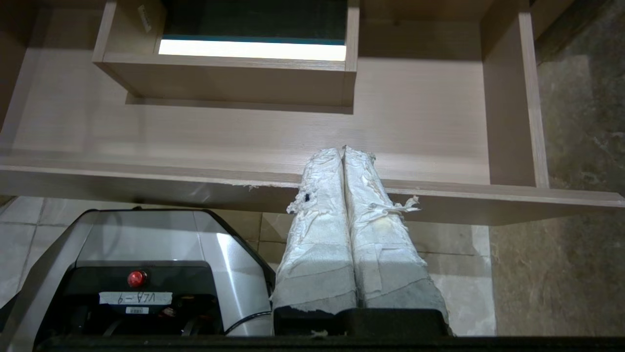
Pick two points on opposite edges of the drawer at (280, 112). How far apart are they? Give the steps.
Actual size ≈ 90.5 cm
Edge pixels: (9, 112), (540, 112)
Size in the image = 540 - 9 = 531 px
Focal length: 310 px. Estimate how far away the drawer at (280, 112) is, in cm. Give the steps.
Distance = focal length * actual size / size in the image = 310 * 90.5 / 531 = 52.8 cm
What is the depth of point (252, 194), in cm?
37.0
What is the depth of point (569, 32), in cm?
51.8
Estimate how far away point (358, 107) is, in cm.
56.4
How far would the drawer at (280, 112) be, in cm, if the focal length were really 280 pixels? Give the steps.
Distance = focal length * actual size / size in the image = 280 * 90.5 / 531 = 47.7 cm
